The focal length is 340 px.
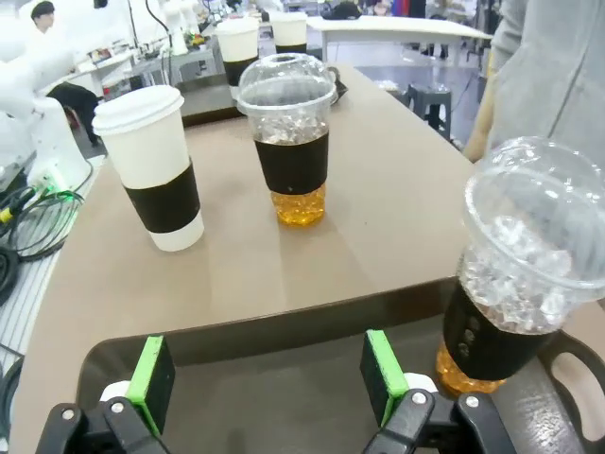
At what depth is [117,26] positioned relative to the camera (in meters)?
1.868

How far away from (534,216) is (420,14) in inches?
218.88

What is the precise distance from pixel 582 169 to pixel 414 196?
0.288 metres

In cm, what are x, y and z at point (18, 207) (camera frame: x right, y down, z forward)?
(-69.1, -6.7, 62.4)

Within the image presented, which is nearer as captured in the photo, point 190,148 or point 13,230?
point 190,148

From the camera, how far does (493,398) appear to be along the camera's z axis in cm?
20.9

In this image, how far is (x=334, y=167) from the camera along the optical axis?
466 mm

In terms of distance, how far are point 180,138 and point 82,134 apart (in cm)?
368.7

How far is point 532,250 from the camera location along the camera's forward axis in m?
0.122

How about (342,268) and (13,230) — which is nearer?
(342,268)

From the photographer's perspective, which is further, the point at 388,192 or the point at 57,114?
the point at 57,114

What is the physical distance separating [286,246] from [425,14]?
531.0 centimetres

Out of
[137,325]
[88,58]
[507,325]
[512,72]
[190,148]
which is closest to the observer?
[507,325]

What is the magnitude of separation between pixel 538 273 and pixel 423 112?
2.361 m

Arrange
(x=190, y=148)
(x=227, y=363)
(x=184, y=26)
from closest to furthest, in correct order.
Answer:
(x=227, y=363) < (x=190, y=148) < (x=184, y=26)

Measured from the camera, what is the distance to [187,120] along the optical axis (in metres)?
0.608

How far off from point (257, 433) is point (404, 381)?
159 mm

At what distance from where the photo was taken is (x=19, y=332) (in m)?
0.439

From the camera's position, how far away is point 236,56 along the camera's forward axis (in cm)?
62.0

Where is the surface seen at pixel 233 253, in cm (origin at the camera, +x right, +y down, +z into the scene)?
(-7.3, 1.9, 35.3)

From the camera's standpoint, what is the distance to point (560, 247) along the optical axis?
0.117m

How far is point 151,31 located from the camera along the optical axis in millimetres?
2171

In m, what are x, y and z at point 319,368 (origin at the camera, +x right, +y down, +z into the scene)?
(0.012, 0.101, 0.246)
